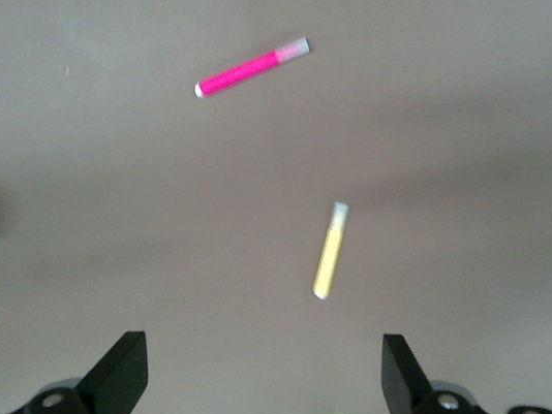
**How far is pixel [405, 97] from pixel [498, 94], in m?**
about 0.105 metres

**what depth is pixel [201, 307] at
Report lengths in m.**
about 0.556 metres

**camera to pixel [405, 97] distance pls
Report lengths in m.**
about 0.443 metres

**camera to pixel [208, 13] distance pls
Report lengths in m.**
about 0.427 metres

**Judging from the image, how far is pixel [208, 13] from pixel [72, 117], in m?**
about 0.200 metres

